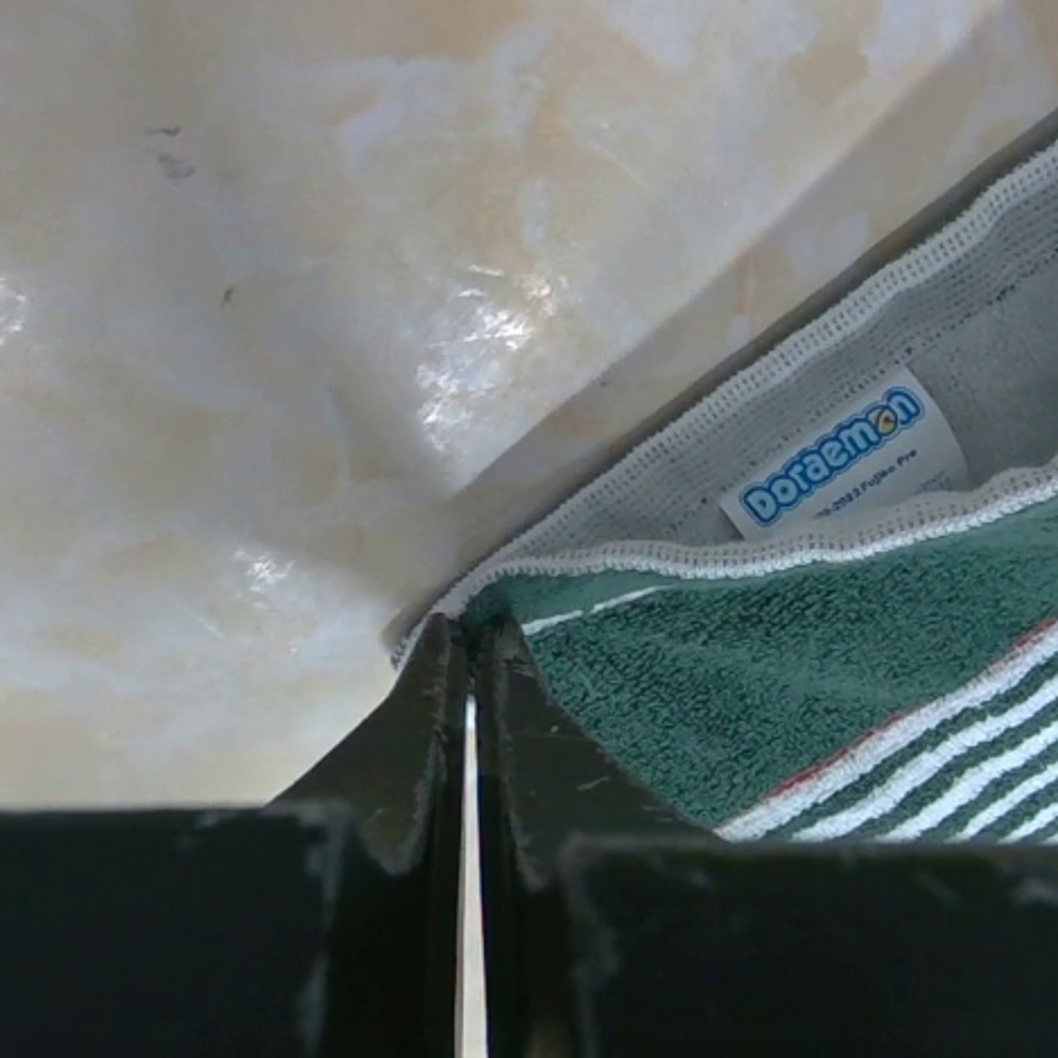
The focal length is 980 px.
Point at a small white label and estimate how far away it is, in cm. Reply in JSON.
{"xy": [880, 457], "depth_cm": 15.2}
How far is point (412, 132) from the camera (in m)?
0.115
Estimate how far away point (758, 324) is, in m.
0.142
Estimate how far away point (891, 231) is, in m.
0.139
